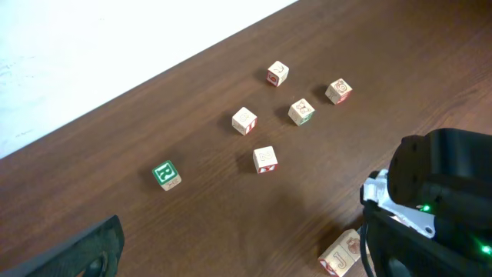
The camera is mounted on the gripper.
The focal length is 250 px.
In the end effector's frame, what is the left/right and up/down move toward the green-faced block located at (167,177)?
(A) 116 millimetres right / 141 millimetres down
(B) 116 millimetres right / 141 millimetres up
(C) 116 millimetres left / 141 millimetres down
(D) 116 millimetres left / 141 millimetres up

(C) 116 millimetres left / 141 millimetres down

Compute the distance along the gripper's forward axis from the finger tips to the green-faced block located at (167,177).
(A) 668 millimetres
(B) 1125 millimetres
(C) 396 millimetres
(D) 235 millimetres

(D) 235 millimetres

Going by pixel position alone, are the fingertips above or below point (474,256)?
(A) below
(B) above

(B) above

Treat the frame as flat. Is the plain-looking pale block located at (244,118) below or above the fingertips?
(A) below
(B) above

(B) above

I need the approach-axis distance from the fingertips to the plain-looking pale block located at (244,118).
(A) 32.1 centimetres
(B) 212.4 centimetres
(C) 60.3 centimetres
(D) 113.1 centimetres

(A) 32.1 centimetres

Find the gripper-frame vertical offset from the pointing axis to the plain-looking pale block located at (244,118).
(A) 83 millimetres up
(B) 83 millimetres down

(B) 83 millimetres down

